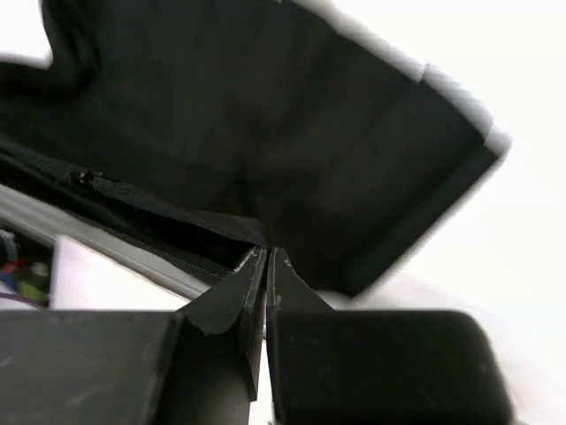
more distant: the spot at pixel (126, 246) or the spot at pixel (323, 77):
The spot at pixel (126, 246).
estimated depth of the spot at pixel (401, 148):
26.7 cm.
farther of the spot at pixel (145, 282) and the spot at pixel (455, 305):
The spot at pixel (145, 282).
